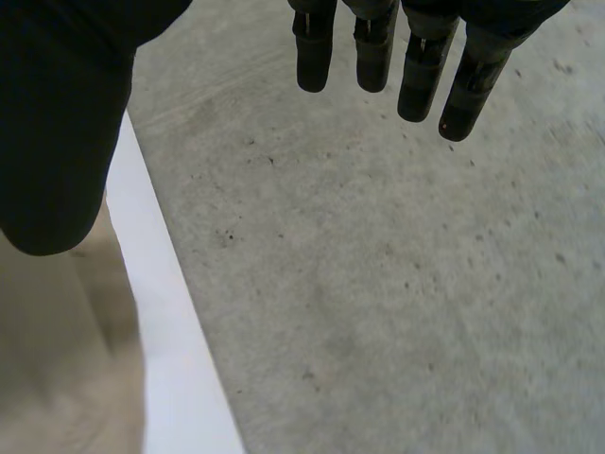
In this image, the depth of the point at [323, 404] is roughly forty-five centimetres.
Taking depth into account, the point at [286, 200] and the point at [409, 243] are seventeen centimetres apart.
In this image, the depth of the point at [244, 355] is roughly forty-seven centimetres.
